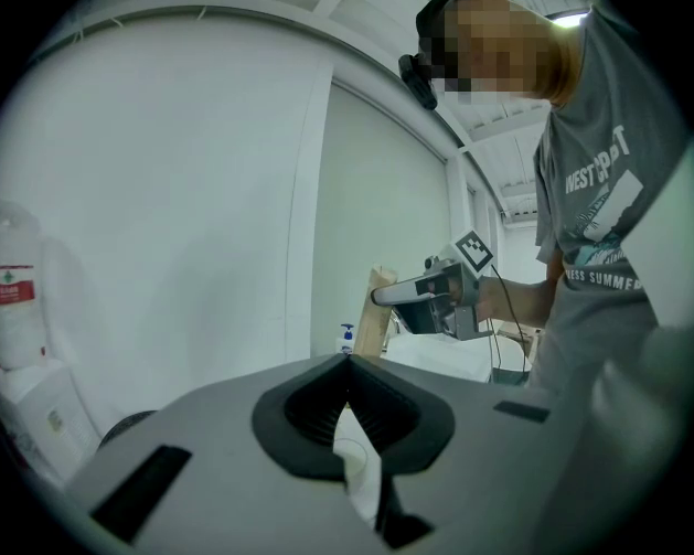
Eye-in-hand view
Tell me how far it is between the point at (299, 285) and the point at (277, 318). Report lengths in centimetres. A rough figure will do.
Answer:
about 14 cm
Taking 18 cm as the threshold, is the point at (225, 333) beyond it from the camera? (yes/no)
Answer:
yes
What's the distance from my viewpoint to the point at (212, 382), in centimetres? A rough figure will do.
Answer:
about 41 cm
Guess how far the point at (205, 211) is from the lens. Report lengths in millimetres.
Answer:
about 398 mm
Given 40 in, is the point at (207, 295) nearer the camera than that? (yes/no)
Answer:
yes
